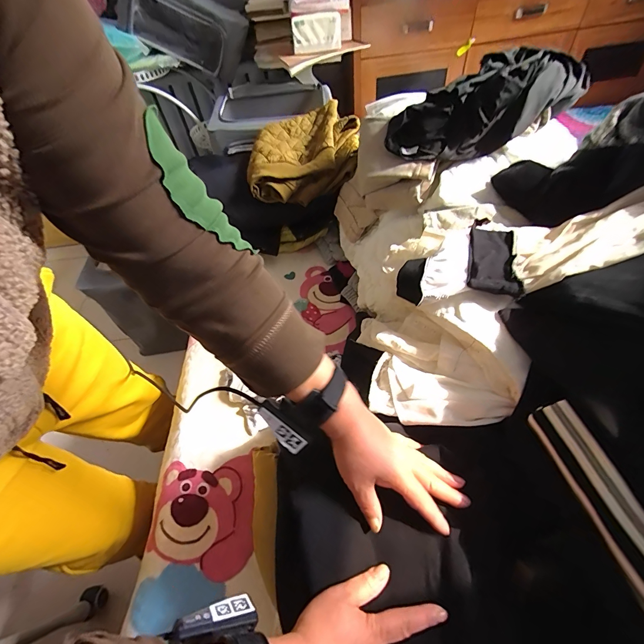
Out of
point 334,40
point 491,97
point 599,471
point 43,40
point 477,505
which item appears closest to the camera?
point 43,40

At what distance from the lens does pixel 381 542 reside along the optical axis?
35.9cm

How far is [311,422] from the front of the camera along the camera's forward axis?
1.148ft

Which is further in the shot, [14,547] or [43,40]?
[14,547]

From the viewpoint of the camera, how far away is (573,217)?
1.512 feet

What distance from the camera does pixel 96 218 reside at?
0.708ft

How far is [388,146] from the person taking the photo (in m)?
0.624

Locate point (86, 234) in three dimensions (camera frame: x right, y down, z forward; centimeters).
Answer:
(-16.6, -6.2, 23.2)

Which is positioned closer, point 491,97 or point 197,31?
point 491,97

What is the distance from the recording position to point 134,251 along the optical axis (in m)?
0.233

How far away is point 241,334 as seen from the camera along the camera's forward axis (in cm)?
29.5

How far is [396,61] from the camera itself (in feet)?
4.276

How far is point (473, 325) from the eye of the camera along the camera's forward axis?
44.8 centimetres

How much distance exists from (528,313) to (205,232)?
410 mm

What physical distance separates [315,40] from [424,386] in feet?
3.742

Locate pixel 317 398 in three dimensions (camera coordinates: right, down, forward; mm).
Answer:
(-5, 77, 329)

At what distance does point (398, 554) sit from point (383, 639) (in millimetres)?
70

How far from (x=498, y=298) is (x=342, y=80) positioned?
133.1 cm

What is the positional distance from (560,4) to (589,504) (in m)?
1.760

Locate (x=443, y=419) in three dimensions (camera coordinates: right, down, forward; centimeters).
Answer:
(15.9, 12.7, 42.7)

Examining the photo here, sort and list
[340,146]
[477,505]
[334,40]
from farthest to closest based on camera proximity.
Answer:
[334,40] → [340,146] → [477,505]

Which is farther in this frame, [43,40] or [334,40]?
[334,40]

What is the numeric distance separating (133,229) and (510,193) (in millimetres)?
555
